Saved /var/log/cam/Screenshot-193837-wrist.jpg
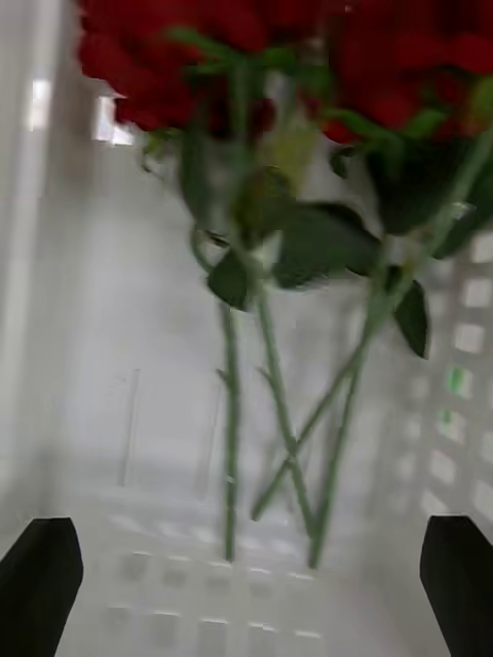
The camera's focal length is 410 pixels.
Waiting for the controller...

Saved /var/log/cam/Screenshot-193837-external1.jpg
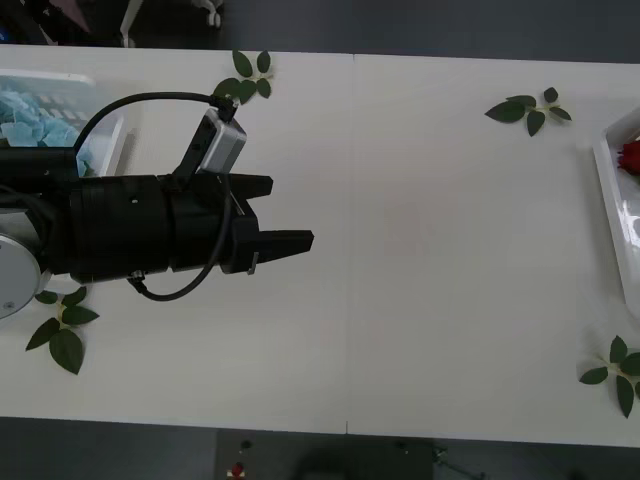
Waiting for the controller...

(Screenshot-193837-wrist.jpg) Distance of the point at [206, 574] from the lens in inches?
9.3 inches
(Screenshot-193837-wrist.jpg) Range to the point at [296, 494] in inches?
9.9 inches
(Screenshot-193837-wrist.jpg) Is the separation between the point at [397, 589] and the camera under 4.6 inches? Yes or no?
No
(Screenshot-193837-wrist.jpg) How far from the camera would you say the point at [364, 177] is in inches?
9.3 inches
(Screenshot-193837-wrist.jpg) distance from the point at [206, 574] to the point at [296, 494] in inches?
2.8 inches
